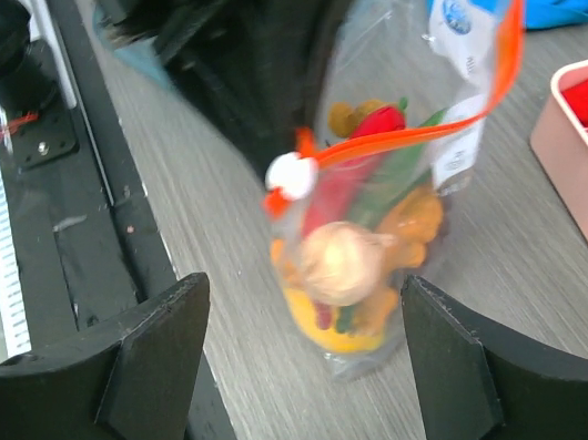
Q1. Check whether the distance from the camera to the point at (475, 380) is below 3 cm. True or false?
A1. false

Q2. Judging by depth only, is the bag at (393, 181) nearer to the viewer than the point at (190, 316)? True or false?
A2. false

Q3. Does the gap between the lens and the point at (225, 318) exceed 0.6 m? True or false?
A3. false

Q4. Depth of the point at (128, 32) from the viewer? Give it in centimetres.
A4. 16.6

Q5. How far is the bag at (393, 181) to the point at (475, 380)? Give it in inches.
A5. 5.7

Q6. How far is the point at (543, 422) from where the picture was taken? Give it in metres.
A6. 0.057

